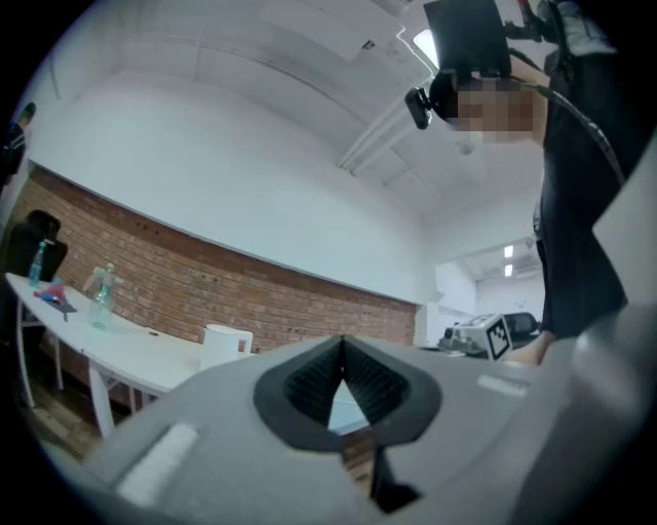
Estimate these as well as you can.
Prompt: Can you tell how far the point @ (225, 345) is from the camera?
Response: roughly 0.461 m

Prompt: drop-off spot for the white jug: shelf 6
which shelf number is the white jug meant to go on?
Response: it's meant to go on shelf 6.

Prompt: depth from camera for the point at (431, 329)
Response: roughly 1.880 m

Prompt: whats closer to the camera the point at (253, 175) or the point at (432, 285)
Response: the point at (253, 175)

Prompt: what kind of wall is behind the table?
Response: the lower part is brick and the upper part is painted white.

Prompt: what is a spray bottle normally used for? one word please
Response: spraying

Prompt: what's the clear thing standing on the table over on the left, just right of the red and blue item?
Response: it's a clear spray bottle.

